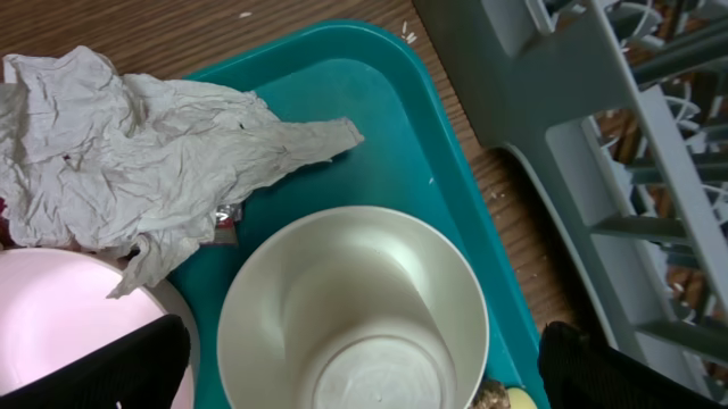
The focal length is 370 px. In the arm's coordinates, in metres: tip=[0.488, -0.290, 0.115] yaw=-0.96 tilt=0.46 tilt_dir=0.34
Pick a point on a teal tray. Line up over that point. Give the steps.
Teal tray: at (339, 69)
Spot straight below the gripper: (347, 296)
Error right in the image ≈ 0.001 m
Error up in the image ≈ 0.106 m
Image right, in the arm's axes = (cos(yaw), sin(yaw)) = (cos(-0.96), sin(-0.96)) = (0.574, -0.819)
Image up, in the arm's axes = (-sin(yaw), cos(yaw)) = (0.819, 0.574)
Move = error right × image right + error up × image up = 0.001 × (0.574, -0.819) + 0.106 × (0.819, 0.574) = (0.087, 0.060) m
Target = tip + move = (0.488, -0.290) + (0.087, 0.060) = (0.575, -0.230) m
Distance to move = √(0.087² + 0.060²) = 0.106 m
Already lined up (within 0.02 m)? 0.106 ≥ 0.02, so no
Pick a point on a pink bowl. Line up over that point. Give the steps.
Pink bowl: at (61, 319)
Spot straight below the gripper: (347, 296)
Error right in the image ≈ -0.140 m
Error up in the image ≈ -0.027 m
Image right, in the arm's axes = (cos(yaw), sin(yaw)) = (cos(-0.96), sin(-0.96)) = (0.574, -0.819)
Image up, in the arm's axes = (-sin(yaw), cos(yaw)) = (0.819, 0.574)
Move = error right × image right + error up × image up = -0.140 × (0.574, -0.819) + (-0.027) × (0.819, 0.574) = (-0.102, 0.099) m
Target = tip + move = (0.488, -0.290) + (-0.102, 0.099) = (0.386, -0.191) m
Distance to move = √((-0.102)² + 0.099²) = 0.142 m
Already lined up (within 0.02 m)? 0.142 ≥ 0.02, so no
